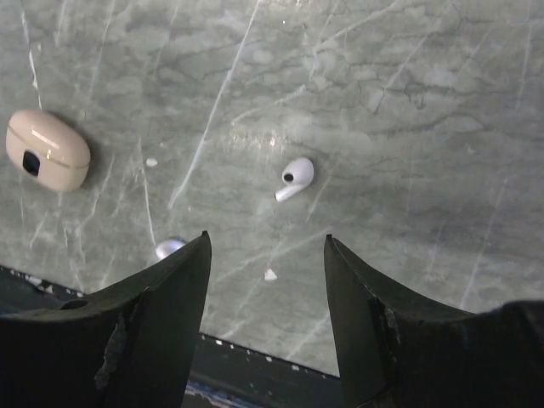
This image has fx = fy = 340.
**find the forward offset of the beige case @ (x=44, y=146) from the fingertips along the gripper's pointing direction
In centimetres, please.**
7.5

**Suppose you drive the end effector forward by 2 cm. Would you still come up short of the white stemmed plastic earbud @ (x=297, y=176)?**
Yes.

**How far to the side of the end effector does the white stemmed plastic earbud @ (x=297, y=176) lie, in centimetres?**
right: 1.5

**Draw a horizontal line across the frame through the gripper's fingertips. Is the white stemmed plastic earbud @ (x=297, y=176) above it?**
Yes.

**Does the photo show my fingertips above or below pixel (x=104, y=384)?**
Above.

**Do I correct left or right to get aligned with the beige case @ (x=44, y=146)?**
left

